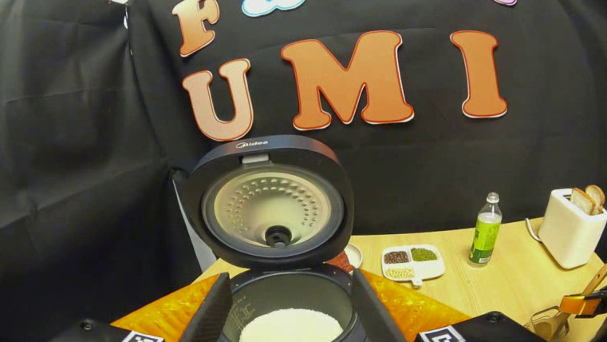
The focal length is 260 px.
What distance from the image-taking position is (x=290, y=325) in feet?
1.229

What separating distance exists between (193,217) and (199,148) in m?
0.741

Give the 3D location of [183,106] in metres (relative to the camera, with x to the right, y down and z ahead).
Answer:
(-0.494, -0.302, 0.937)

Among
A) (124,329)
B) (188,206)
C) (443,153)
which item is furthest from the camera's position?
(443,153)

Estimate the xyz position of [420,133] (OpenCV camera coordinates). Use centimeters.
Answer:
(33.2, -11.9, 65.7)

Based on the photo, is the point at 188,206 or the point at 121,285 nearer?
the point at 188,206

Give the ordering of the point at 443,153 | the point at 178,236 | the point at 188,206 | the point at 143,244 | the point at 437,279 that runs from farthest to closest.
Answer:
the point at 178,236 → the point at 143,244 → the point at 443,153 → the point at 437,279 → the point at 188,206

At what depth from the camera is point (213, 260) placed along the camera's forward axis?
47.37 inches

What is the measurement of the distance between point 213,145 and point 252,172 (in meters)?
0.749

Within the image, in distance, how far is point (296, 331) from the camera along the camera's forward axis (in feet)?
1.178

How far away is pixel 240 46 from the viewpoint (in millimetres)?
747

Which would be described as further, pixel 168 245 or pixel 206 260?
pixel 206 260

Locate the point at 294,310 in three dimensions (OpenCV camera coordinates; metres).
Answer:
(-0.011, 0.299, 0.416)

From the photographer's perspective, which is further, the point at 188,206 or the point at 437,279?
the point at 437,279

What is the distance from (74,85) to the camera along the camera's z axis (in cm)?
58.0

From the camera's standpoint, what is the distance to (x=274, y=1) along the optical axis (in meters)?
0.663

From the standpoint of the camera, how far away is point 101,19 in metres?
0.671

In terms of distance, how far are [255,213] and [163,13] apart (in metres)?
1.108

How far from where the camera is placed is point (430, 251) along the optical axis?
602 mm

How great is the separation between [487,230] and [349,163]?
17.60 inches

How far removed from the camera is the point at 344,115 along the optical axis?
706mm

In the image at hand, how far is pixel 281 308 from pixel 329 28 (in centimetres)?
81.3

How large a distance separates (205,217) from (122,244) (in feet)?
2.241
